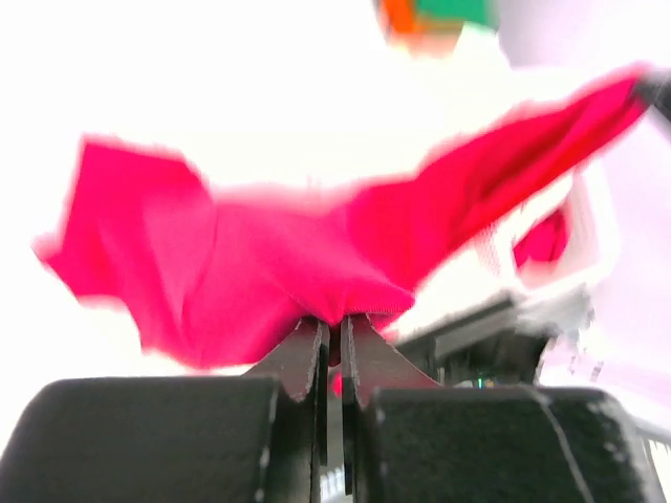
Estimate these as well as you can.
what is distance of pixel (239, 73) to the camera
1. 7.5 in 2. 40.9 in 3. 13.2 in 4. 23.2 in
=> 4.
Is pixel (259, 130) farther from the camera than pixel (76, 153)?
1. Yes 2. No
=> 1.
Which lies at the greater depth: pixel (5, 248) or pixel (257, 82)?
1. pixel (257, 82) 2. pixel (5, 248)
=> 1.
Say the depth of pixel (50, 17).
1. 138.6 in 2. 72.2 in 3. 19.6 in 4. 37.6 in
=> 3.
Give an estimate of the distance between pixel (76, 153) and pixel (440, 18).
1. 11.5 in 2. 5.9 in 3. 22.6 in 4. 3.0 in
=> 3.
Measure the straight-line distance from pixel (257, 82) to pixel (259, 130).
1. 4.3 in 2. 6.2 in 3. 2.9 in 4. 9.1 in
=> 3.
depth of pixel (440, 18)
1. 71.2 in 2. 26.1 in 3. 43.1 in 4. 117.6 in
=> 2.
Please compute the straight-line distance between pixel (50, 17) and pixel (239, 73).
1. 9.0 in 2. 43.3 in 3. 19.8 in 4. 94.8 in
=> 1.
